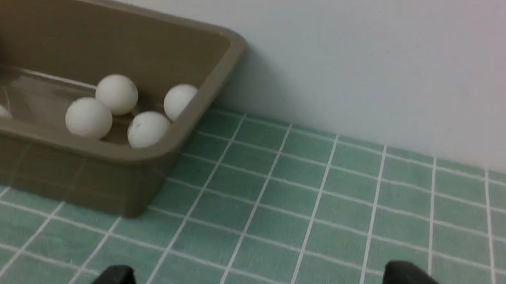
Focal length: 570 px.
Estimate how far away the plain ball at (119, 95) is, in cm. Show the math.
Physical size ≈ 4.0 cm
Edge pixels: (102, 79), (133, 108)
Size in pixels = sqrt((133 - 102)^2 + (108 - 79)^2) = 42 px
Distance from the camera = focal length * physical size / size in pixels = 570 * 4.0 / 42 = 54.3 cm
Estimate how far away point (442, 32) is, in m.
0.500
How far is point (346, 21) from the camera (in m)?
0.518
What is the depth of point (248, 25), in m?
0.546
